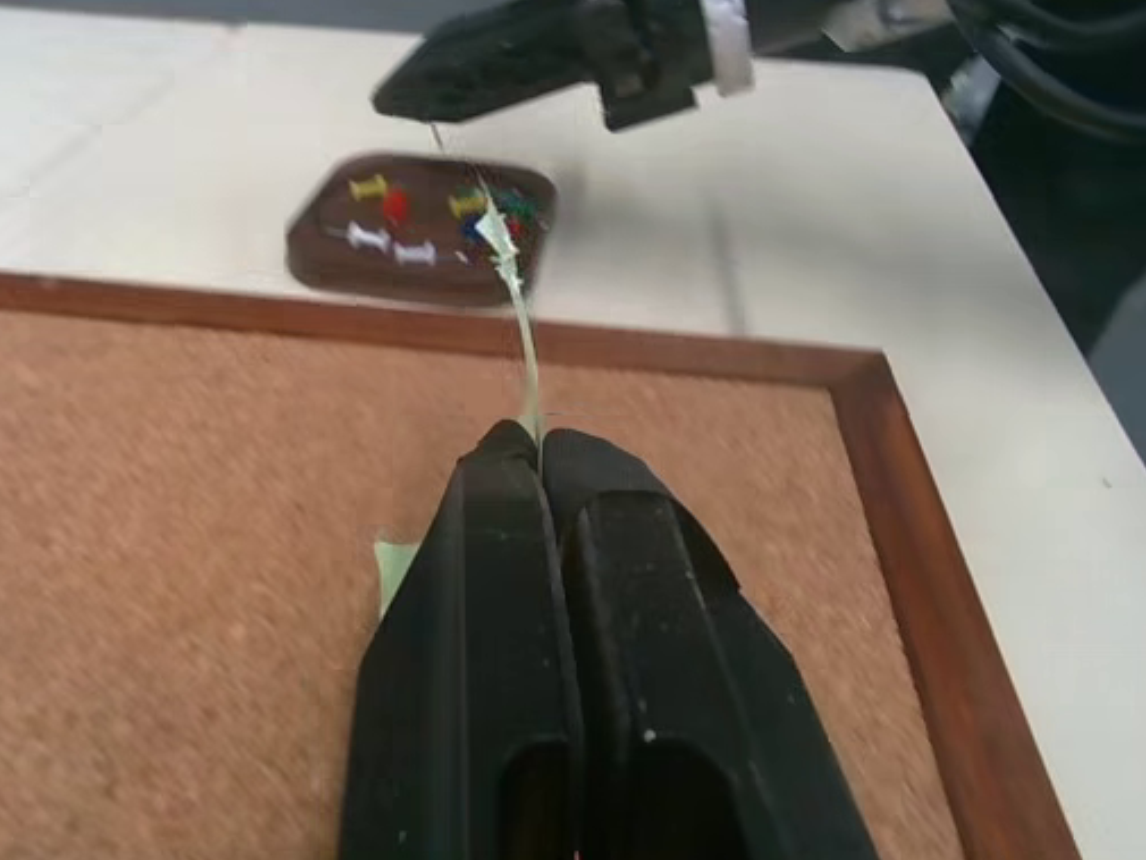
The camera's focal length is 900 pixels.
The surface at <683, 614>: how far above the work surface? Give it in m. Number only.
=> 0.11
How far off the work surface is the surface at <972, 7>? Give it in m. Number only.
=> 0.10
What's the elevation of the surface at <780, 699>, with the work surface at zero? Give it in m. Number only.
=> 0.10
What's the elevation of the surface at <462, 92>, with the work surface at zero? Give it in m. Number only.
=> 0.06
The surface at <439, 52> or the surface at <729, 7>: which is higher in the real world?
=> surface at <729, 7>
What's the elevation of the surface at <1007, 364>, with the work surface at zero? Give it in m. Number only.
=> 0.00
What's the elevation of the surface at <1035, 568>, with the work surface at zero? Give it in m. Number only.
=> 0.00
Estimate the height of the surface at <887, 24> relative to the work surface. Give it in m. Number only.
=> 0.09
